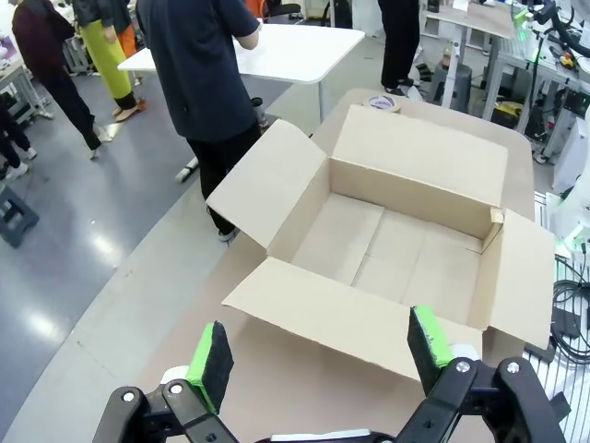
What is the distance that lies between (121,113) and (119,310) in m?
2.055

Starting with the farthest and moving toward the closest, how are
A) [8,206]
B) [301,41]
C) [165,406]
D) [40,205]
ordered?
[40,205], [8,206], [301,41], [165,406]

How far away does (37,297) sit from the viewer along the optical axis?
64.05 inches

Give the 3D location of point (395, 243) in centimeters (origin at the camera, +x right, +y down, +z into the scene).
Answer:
(19.9, 3.4, 62.7)

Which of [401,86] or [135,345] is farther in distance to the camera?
[401,86]

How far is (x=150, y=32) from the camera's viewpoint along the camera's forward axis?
91.4 cm

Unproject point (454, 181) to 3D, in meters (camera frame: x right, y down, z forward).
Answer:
(0.303, -0.084, 0.577)

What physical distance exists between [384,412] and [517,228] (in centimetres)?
38.2

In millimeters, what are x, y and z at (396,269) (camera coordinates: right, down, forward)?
(191, 79, 592)

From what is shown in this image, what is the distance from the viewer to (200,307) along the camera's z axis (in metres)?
0.578

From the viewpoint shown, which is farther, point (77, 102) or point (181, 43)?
point (77, 102)

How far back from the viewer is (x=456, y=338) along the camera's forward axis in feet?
1.300

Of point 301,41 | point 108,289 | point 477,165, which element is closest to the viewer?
point 477,165

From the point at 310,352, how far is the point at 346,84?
2.641 metres

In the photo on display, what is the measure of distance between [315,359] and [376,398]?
0.116m

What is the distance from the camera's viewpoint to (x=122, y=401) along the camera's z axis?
97 mm

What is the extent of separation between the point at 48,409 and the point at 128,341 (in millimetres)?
641

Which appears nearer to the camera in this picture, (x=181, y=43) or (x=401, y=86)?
(x=181, y=43)

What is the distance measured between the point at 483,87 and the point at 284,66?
228.4cm

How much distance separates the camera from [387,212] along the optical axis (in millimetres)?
676

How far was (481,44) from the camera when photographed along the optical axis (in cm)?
324.4

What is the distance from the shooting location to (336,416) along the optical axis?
44.4 centimetres

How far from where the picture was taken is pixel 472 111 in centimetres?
236.4
